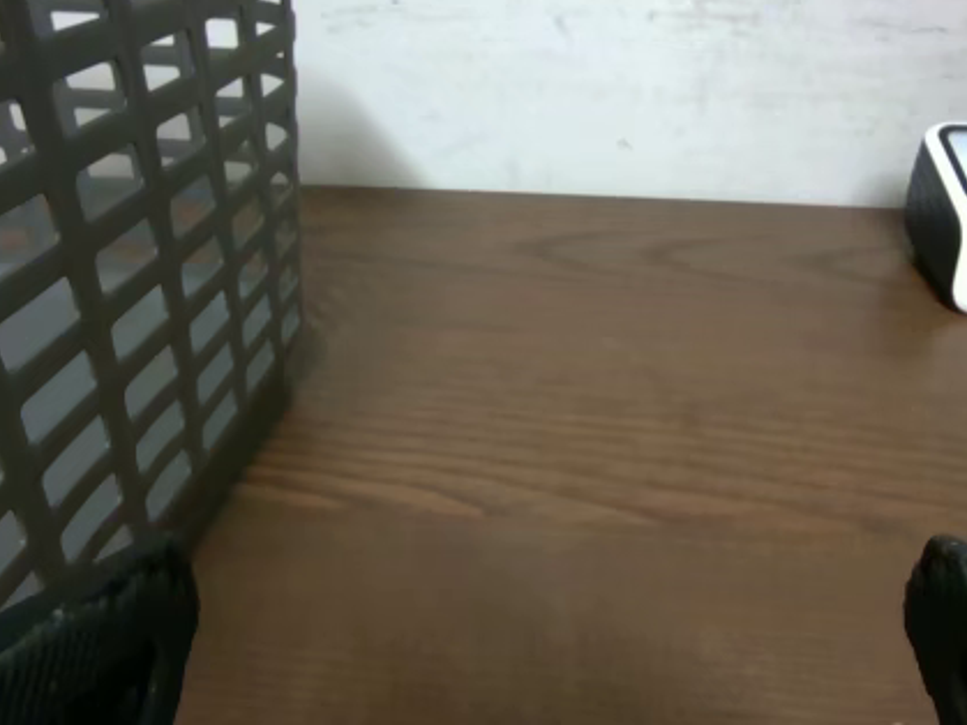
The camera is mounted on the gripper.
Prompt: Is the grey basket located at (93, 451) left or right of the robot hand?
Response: left

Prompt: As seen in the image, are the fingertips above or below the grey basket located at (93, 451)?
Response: below

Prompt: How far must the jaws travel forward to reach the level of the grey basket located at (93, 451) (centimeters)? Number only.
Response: 11.4

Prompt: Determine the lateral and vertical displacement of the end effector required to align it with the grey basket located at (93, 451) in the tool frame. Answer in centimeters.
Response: left: 13.8 and down: 6.6

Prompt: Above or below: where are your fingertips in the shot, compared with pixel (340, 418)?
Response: below

